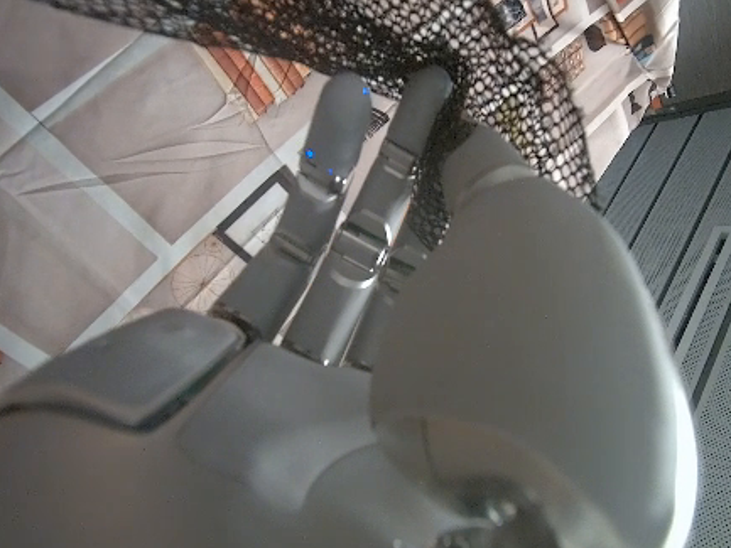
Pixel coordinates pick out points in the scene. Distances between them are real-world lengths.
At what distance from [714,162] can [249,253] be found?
5.979 feet

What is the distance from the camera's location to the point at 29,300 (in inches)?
16.02

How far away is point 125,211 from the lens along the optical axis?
42.7 centimetres

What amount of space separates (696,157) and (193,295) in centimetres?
192.4

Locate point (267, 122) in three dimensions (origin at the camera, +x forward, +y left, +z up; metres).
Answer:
(0.470, 0.114, 0.168)

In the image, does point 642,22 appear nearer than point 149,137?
No

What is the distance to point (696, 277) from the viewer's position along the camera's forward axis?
44.88 inches

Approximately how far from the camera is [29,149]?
39.2 centimetres

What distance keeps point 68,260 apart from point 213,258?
129 millimetres

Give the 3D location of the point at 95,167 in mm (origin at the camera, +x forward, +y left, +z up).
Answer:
(413, 265, 98)

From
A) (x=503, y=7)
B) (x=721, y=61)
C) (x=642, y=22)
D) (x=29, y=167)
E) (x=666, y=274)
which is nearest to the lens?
(x=29, y=167)

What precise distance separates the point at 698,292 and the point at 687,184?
1.726 ft

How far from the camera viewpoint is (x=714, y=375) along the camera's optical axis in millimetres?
945

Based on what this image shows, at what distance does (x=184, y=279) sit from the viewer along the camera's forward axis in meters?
0.458

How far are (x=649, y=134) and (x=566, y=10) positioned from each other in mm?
1497

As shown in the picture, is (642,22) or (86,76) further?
(642,22)

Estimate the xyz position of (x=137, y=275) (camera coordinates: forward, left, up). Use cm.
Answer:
(44.0, 24.2, -0.2)

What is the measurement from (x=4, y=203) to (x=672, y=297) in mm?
1574

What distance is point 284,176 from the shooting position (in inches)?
19.18

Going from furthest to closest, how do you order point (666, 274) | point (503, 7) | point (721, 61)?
point (721, 61) → point (666, 274) → point (503, 7)

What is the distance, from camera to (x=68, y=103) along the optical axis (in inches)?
15.69

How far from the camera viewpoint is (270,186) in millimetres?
482

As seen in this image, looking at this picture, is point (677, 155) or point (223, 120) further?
point (677, 155)
